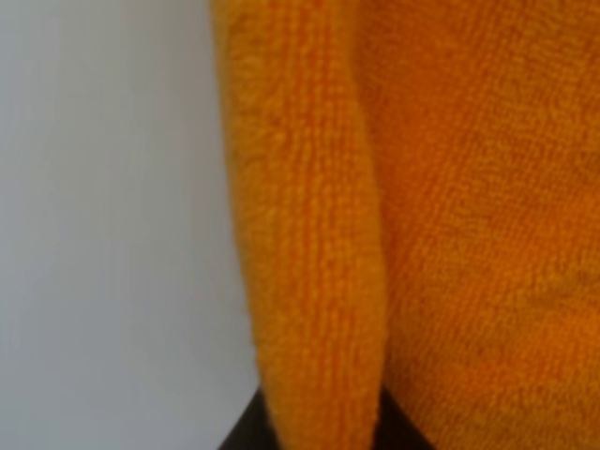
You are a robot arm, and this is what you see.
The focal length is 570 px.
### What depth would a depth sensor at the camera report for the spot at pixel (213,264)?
~0.118 metres

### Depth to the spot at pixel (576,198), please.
~0.109 metres

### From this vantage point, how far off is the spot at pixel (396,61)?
~0.101 metres

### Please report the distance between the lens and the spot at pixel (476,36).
~0.100 metres

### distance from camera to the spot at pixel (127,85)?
~0.106 metres

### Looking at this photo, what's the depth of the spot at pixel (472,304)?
~0.111 metres

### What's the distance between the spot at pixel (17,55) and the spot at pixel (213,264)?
~0.053 metres

